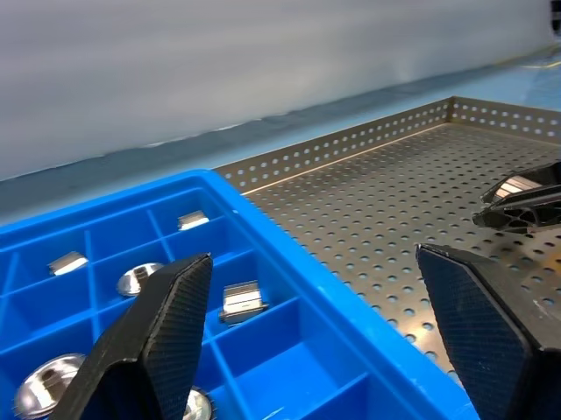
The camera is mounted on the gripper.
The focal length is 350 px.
Input: Please report the distance between the lens and the spot at pixel (481, 192).
Output: 334 millimetres
Input: Verify: the spot at pixel (66, 144) has smaller depth from the camera than the spot at pixel (486, 316).
Output: no
Input: Length of the straight line joining the spot at pixel (481, 192) and the spot at pixel (346, 325)?
Output: 258 millimetres
Input: The spot at pixel (370, 174) — depth?
Output: 392 millimetres
Input: Depth to the spot at pixel (402, 353), please.
Output: 131 millimetres
Input: Which one is closer up, the spot at pixel (415, 204) or the spot at pixel (346, 325)?
Output: the spot at pixel (346, 325)
Input: How far apart, point to point, are the spot at pixel (402, 353) and the spot at pixel (415, 204)?
Output: 220 millimetres
Input: Let me check the distance from the spot at pixel (486, 316) to the spot at pixel (66, 144).
Output: 581 millimetres
